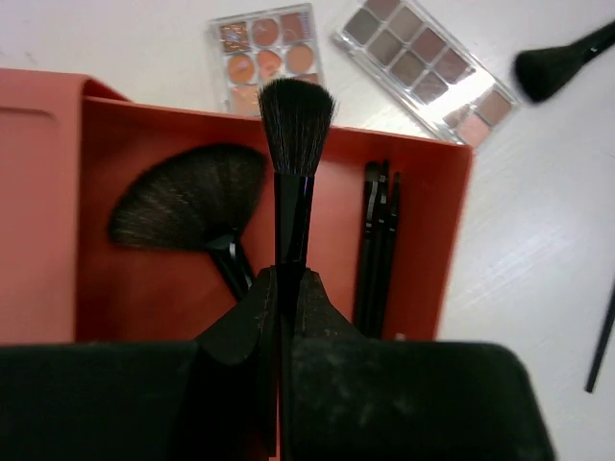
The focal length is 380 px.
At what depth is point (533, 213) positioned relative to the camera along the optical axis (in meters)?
0.272

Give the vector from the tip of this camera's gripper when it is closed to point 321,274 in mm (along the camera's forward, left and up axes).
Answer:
(47, -12, -4)

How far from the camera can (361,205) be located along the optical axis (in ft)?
0.638

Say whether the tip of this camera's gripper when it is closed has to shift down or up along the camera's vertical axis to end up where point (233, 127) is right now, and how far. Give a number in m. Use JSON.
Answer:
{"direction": "up", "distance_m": 0.061}

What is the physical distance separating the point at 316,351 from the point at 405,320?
0.482ft

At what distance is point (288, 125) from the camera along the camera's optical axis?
0.129 metres

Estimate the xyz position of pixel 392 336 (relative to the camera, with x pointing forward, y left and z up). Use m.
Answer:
(0.184, -0.040, -0.052)

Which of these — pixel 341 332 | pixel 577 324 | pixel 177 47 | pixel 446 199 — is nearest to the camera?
pixel 341 332

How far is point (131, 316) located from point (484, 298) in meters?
0.237

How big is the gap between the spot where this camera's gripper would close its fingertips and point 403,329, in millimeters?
60

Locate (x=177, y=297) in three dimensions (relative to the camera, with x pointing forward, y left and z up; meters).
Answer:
(0.191, 0.068, -0.034)

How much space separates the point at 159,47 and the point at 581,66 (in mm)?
290

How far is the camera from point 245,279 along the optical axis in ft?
0.601

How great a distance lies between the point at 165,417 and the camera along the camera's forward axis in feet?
0.115

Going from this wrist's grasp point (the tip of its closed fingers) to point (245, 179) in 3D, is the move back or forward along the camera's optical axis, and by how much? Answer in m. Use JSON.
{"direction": "forward", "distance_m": 0.026}

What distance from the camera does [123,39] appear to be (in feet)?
0.833

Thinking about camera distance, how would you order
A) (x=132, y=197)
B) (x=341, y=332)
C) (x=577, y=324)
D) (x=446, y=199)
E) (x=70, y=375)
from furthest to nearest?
(x=577, y=324) → (x=132, y=197) → (x=446, y=199) → (x=341, y=332) → (x=70, y=375)

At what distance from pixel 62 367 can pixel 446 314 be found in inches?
10.96

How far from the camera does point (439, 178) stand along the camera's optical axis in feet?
0.516

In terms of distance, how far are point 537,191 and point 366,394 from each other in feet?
0.954

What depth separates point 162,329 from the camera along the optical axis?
19.2 cm

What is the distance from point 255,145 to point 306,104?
2.15 inches

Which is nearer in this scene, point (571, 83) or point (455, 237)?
point (455, 237)

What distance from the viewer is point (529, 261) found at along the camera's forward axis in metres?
0.276

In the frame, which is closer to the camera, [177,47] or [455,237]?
[455,237]

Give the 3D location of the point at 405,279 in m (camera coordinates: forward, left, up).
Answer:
(0.179, -0.045, -0.023)

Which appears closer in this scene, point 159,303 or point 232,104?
point 159,303
